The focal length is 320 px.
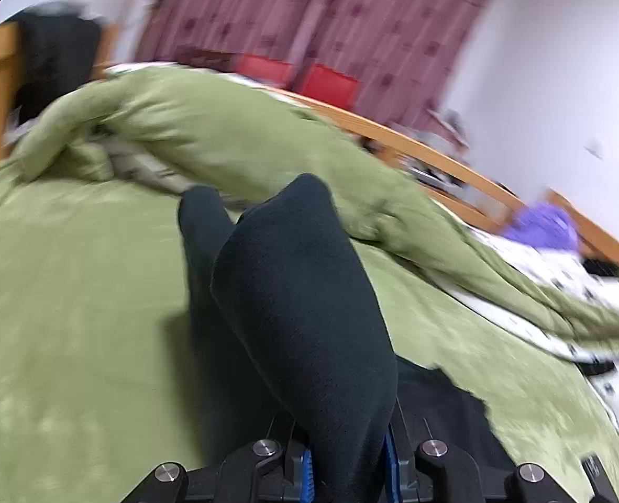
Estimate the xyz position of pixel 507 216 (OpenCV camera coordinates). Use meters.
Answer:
(0.863, -0.185, 1.235)

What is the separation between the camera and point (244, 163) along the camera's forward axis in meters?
0.614

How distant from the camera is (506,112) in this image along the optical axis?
1.760 m

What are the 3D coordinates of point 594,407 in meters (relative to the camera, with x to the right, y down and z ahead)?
(0.674, 0.343, 0.470)

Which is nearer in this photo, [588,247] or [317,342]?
[317,342]

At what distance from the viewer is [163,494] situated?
0.173ft

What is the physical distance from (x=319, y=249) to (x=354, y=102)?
2.440m

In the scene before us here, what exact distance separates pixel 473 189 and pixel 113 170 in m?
2.144

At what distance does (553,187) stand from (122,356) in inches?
71.04

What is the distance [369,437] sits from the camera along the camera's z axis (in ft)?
0.250

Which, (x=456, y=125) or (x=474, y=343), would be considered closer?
(x=474, y=343)

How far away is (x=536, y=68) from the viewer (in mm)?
1521

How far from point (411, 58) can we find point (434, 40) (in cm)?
26.3

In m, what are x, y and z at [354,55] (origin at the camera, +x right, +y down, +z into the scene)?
(0.272, -1.450, 2.024)

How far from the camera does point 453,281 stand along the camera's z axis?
68.1 centimetres

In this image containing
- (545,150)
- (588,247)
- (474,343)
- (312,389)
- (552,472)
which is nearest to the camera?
(312,389)

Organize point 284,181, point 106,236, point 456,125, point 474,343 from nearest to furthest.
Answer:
point 106,236
point 474,343
point 284,181
point 456,125

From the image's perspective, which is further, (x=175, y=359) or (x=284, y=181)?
(x=284, y=181)

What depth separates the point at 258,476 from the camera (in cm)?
6.3

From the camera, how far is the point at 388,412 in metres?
0.082

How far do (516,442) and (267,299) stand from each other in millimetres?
476

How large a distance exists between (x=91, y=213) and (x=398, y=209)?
0.662 meters

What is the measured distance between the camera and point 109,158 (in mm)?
655
